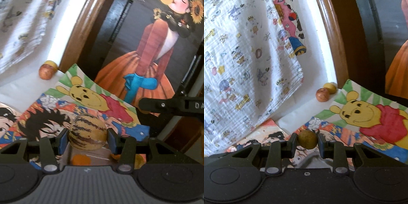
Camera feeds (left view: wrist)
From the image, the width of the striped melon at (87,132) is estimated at 4.1 cm.
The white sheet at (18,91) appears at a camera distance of 35.7 cm.
